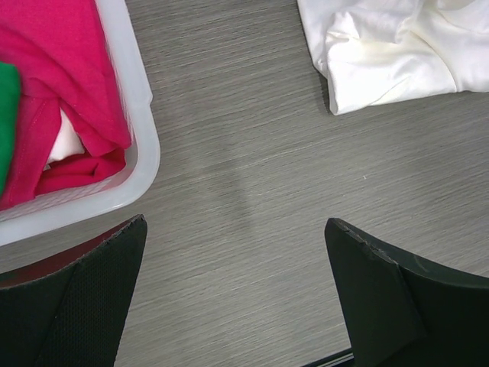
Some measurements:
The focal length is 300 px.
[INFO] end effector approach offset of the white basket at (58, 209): 2.7 cm
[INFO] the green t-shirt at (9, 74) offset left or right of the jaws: 14.4 cm left
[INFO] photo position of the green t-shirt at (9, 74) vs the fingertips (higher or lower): higher
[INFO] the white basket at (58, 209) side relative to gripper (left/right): left
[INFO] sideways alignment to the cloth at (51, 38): 12.5 cm left
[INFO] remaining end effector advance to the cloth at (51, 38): 12.2 cm
